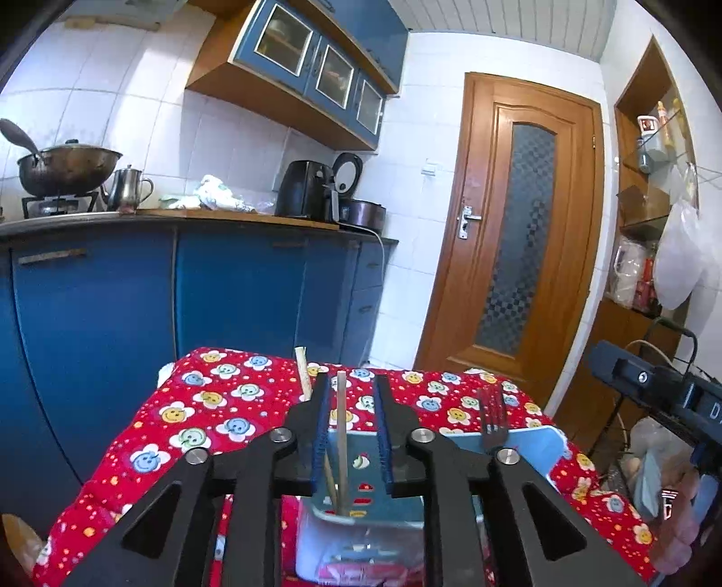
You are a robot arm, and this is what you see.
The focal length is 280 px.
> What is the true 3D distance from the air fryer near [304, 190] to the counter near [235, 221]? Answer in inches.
22.4 inches
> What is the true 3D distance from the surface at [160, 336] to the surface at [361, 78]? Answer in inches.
58.3 inches
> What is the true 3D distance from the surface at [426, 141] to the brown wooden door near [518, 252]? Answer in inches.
31.6 inches
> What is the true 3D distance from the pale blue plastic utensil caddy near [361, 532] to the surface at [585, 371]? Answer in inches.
57.8 inches
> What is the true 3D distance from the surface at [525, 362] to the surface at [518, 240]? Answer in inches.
25.7 inches
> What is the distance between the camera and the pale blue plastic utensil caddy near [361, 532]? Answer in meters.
0.091 meters
